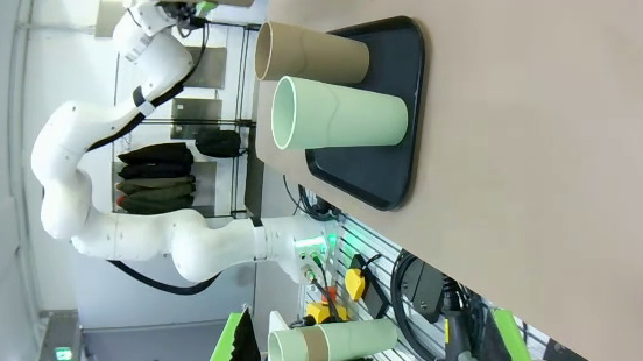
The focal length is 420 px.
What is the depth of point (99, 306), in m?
4.089
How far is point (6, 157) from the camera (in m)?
2.953
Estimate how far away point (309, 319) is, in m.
1.007
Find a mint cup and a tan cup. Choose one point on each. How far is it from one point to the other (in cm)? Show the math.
Mint cup: at (317, 114), depth ≈ 46.0 cm
Tan cup: at (289, 50), depth ≈ 54.1 cm
Gap across the image ≈ 12.0 cm
Depth gap = 54.1 - 46.0 = 8.1 cm
Distance = sqrt(gap across the image^2 + depth gap^2) = sqrt(12.0^2 + 8.1^2) = 14.5 cm
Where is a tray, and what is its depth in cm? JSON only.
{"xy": [374, 175], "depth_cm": 61.1}
